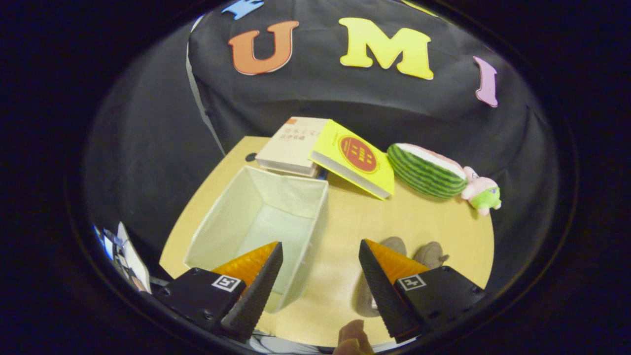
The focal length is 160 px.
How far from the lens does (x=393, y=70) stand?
38.2cm

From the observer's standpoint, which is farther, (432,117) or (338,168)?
(432,117)

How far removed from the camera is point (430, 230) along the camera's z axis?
0.343 m

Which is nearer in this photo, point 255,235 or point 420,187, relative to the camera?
point 255,235

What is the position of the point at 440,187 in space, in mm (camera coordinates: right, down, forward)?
(353, 27, 362)

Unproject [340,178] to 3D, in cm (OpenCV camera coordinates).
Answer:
(6.4, -0.3, 50.0)

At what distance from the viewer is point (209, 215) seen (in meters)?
0.239

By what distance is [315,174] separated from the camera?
425mm

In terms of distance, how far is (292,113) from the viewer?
0.631 meters

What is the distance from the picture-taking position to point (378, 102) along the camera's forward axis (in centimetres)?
50.5

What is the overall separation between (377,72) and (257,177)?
56.0 centimetres

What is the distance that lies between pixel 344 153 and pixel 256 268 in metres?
0.368

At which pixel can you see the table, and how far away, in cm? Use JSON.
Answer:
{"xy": [355, 217], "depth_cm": 40.2}

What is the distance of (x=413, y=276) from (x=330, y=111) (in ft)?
2.126

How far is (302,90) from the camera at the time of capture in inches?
21.17

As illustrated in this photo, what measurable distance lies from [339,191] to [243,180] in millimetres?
272

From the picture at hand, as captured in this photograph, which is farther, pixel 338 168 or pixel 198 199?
pixel 198 199

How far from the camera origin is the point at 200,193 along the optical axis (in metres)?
0.468
